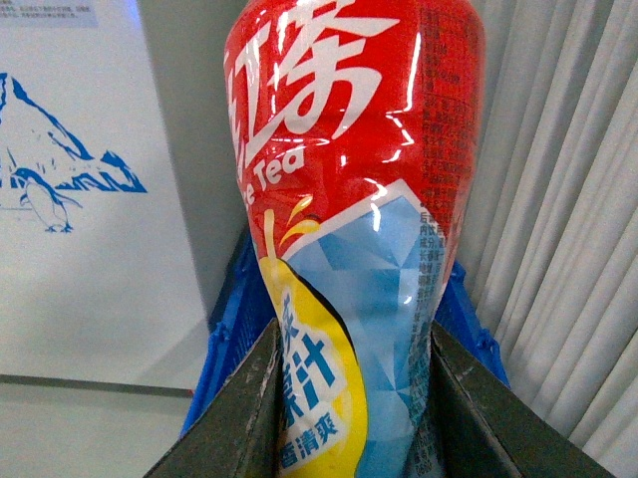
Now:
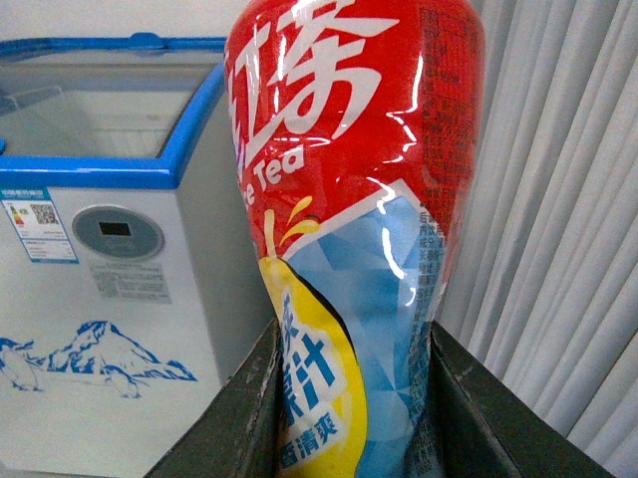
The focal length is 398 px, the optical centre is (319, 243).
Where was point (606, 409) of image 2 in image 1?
[605, 406]
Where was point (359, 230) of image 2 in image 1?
moved
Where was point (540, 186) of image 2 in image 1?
[541, 184]
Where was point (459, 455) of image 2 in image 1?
on the gripper
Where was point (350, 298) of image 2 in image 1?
moved
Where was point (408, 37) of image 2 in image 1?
moved
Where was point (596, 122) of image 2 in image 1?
[597, 121]
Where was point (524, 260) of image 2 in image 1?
[525, 258]
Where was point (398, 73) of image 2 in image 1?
moved
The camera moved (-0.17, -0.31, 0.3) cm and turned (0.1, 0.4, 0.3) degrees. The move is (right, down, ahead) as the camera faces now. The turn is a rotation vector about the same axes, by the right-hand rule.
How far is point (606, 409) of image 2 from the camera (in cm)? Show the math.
Match in image 1: (605, 406)
Lens distortion: small
Without the rotation = (605, 406) rotated by (-0.1, -0.4, -0.3) degrees = (602, 405)
Disparity in x = 602 - 606 = -4 px, too small to triangulate
Depth ≈ 38.6 cm
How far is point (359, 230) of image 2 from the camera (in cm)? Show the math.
Match in image 1: it moved, so can't triangulate
Depth ≈ 6.8 cm
